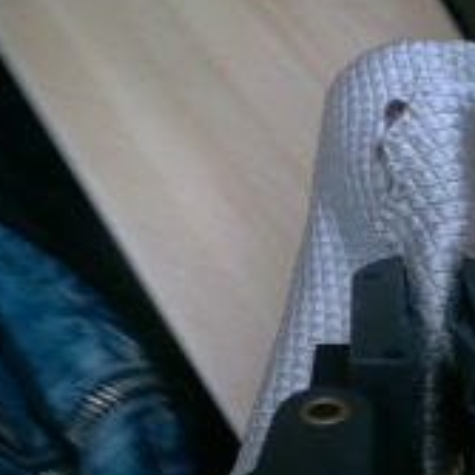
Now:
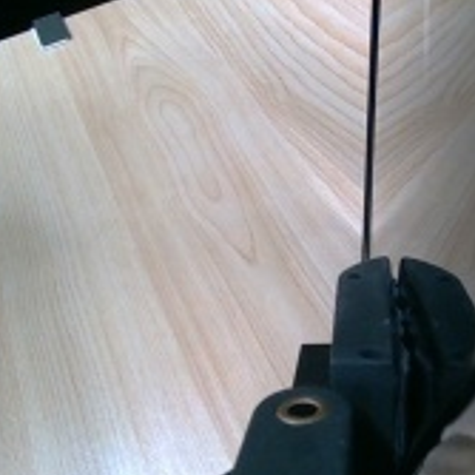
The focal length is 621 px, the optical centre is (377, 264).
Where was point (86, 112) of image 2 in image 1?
out of view
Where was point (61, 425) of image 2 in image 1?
[139, 76]
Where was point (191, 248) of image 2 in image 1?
out of view
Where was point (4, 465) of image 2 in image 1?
[89, 115]
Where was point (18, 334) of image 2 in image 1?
out of view
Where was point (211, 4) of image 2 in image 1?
out of view
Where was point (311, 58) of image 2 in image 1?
out of view
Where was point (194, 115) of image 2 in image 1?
out of view
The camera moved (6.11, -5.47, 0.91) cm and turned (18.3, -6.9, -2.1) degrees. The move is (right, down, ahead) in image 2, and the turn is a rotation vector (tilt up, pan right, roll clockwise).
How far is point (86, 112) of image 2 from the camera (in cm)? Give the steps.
In image 1: out of view, so can't triangulate
Depth by eye ≈ 36.5 cm
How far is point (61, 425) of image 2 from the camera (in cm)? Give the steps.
In image 1: (139, 76)
Lens distortion: small
Without the rotation = (139, 76) rotated by (-18.3, 6.9, 2.1) degrees = (233, 276)
Disparity in x = 233 - 61 = 172 px
Pixels from centre = 233 - 377 = -144 px
Depth = (focal length × move right - pixels from centre × move ahead) / disparity = (621 × 6.11 - (-144) × 0.91) / 172 = (3794.31 - (-131.04)) / 172 = 3925.35 / 172 = 22.8 cm
